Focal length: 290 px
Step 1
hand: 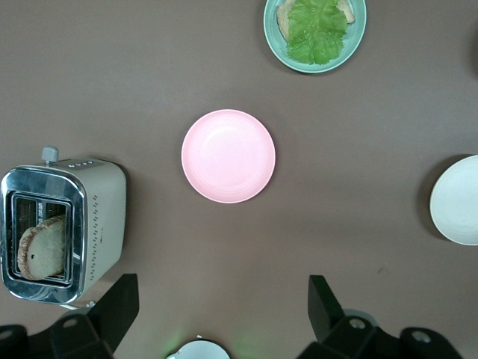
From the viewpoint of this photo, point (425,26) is 578 mm away.
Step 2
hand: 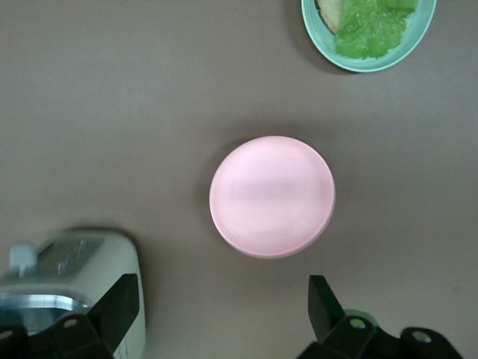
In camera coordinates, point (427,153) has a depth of 496 mm.
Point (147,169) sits 454 mm from the camera.
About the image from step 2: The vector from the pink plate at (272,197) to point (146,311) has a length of 301 mm.
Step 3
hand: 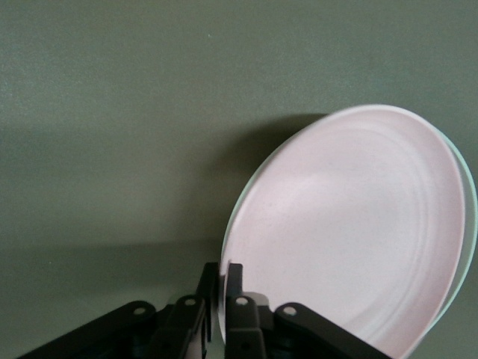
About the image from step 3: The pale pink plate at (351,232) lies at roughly 189 mm from the camera.
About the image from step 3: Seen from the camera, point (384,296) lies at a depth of 207 mm.
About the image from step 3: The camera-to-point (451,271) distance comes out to 206 mm.
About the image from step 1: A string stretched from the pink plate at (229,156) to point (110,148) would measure 267 mm.
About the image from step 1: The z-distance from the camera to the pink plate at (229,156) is 632 mm.
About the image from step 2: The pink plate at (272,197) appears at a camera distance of 481 mm.
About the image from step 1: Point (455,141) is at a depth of 611 mm.
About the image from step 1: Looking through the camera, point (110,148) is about 644 mm away.
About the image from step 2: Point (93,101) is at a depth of 424 mm.
